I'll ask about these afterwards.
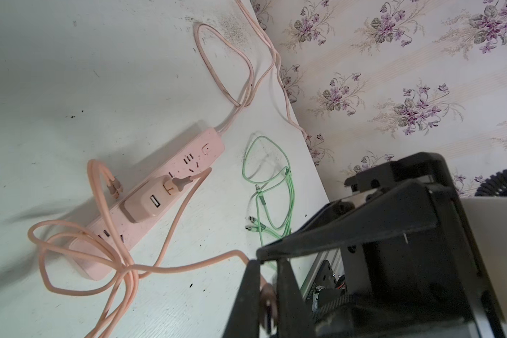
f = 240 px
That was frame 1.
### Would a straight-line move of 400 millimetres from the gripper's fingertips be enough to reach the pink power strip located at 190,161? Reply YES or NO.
YES.

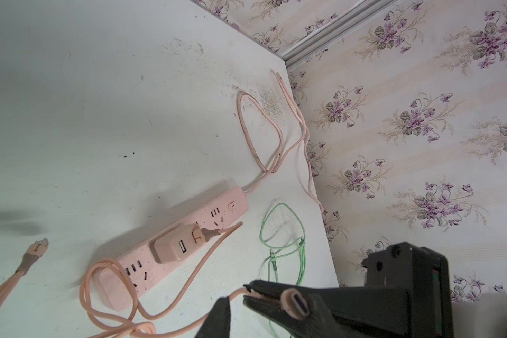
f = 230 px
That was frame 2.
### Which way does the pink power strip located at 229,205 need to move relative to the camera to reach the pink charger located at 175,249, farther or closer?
closer

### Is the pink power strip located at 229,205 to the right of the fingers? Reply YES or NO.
NO.

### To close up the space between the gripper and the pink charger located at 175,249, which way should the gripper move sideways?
left

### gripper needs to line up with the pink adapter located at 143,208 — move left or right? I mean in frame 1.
left

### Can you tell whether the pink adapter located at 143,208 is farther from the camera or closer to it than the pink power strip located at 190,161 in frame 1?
closer

